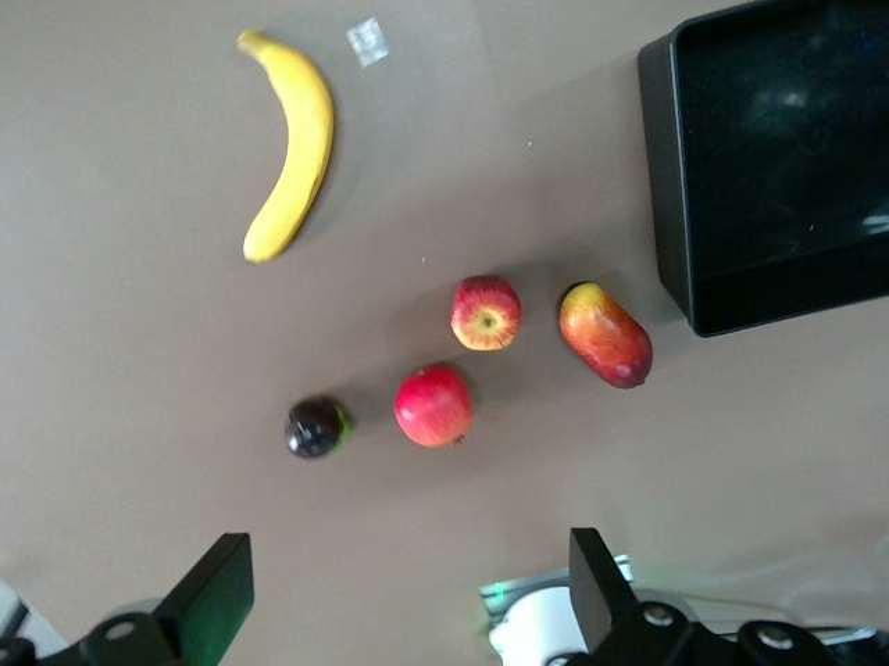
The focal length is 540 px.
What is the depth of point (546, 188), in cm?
49.7
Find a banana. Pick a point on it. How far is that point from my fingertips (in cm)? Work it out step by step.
Where the fingertips would meet: pixel (415, 542), depth ≈ 16.4 cm
Banana: pixel (295, 154), depth ≈ 45.4 cm
Forward = object depth - fingertip depth = 45.4 - 16.4 = 29.0 cm
Right of the fingertips ≈ -12.0 cm
Down from the fingertips ≈ -21.8 cm
Total distance = sqrt(forward^2 + right^2 + down^2) = sqrt(29.0^2 + (-12.0)^2 + (-21.8)^2) = 38.2 cm
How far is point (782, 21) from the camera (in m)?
0.440
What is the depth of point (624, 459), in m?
0.626
